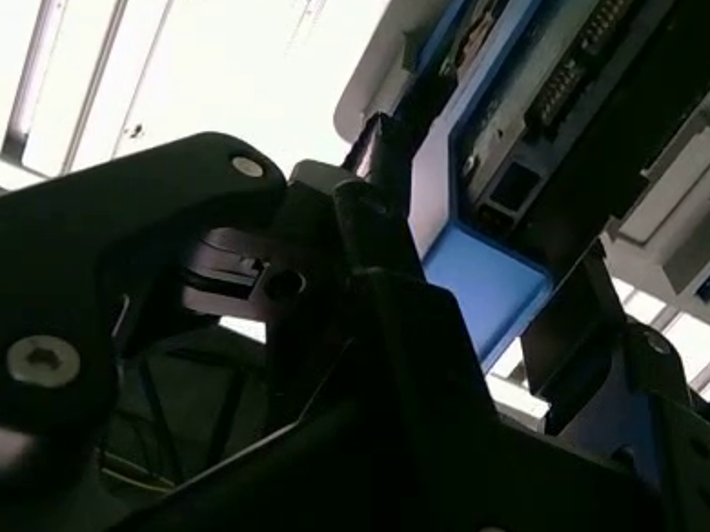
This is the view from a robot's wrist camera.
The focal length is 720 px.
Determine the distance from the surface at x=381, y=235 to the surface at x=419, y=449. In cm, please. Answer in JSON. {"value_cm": 4.6}
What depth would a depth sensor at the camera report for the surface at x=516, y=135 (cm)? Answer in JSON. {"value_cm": 11.4}
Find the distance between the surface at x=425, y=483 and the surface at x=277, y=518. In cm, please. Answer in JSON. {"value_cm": 1.4}
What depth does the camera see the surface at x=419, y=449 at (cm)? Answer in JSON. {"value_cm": 7.2}
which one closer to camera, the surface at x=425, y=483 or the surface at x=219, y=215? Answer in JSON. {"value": "surface at x=425, y=483"}
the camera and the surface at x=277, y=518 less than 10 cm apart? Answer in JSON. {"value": true}
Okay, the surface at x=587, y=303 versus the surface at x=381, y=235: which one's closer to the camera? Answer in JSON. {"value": "surface at x=381, y=235"}
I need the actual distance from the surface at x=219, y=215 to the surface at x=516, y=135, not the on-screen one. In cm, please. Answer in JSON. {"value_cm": 4.9}
